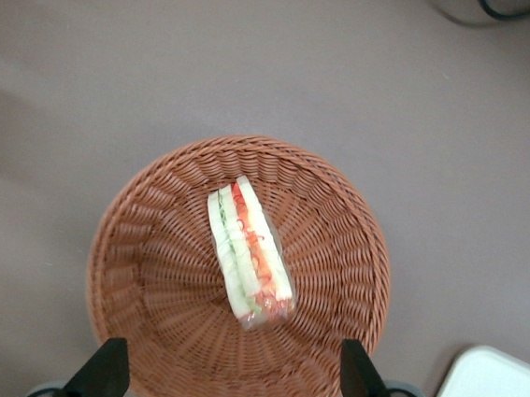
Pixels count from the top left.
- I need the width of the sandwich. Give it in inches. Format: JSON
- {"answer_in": 2.0}
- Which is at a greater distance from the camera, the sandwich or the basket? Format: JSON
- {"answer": "basket"}
